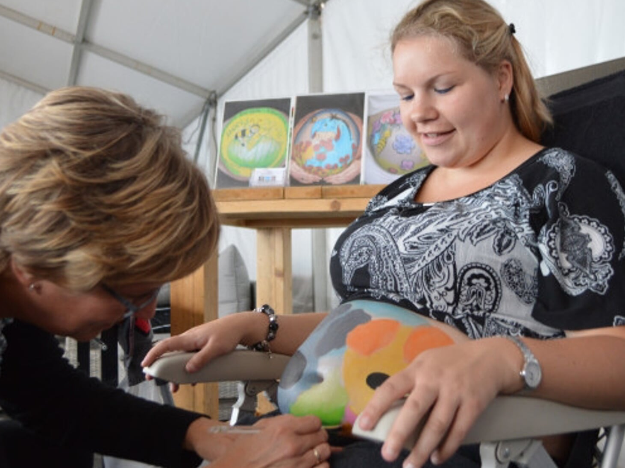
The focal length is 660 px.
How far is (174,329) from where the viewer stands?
187cm

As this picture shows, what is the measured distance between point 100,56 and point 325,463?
493cm

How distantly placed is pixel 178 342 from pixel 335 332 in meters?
0.29

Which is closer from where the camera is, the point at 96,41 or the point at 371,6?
the point at 371,6

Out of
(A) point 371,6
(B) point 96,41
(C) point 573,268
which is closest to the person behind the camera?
(C) point 573,268

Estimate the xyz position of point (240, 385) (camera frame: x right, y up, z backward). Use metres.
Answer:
(-0.12, -0.26, -1.13)

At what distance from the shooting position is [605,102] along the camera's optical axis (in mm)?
1045

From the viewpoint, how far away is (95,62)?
17.6 feet

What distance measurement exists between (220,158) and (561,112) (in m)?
1.29

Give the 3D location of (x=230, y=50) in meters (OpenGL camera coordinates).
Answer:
(-0.54, 1.22, -4.42)

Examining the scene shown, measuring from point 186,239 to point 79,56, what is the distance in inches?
203

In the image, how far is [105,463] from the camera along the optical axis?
1.70 meters

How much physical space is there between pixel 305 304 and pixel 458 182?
3.07m

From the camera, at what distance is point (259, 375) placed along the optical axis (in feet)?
3.66

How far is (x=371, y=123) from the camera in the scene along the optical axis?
199cm

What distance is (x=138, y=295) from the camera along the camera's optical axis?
77 centimetres

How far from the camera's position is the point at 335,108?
2.06m

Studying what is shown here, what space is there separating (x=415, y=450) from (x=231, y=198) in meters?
1.33

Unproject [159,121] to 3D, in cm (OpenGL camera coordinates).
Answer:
(-18, 13, -78)

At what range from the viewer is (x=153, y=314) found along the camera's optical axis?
0.89m

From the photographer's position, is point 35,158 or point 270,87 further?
point 270,87

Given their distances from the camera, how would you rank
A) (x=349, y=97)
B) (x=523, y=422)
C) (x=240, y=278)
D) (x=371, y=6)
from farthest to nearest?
(x=240, y=278)
(x=371, y=6)
(x=349, y=97)
(x=523, y=422)

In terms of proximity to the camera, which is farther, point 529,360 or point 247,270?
point 247,270
